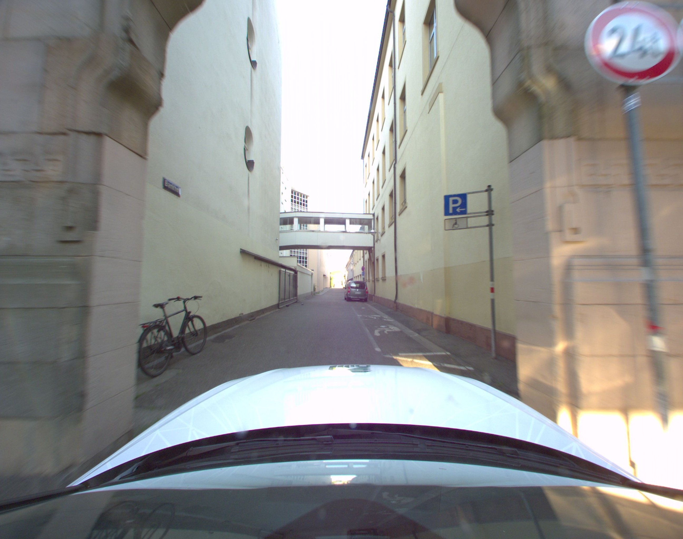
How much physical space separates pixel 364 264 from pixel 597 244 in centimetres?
2694

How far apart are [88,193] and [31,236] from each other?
510 millimetres

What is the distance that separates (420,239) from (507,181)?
679cm

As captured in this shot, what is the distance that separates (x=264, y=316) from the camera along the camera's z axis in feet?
34.3

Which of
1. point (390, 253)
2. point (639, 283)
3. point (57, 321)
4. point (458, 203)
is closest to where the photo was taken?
point (57, 321)

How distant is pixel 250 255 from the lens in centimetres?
892

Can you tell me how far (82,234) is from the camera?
1866 mm

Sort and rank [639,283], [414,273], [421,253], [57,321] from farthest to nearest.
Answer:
[414,273]
[421,253]
[639,283]
[57,321]

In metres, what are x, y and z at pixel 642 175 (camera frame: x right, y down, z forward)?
(2.36, -0.73, 2.04)

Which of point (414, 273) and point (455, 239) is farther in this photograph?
point (414, 273)

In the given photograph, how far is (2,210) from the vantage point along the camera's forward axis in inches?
73.9

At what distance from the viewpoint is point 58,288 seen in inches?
69.7

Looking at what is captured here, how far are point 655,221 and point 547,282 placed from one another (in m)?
1.01

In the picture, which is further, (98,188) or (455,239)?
(455,239)

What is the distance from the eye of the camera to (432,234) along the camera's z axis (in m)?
7.70

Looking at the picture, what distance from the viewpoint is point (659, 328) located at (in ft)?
6.10

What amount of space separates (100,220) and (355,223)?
70.2ft

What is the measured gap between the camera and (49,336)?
1.74 m

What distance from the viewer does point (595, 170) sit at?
2.04 meters

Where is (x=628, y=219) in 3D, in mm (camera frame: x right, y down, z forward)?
(2226, -381, 2016)

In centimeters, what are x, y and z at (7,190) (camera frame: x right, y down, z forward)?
(-252, -57, 190)

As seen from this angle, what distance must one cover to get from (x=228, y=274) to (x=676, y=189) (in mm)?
7894
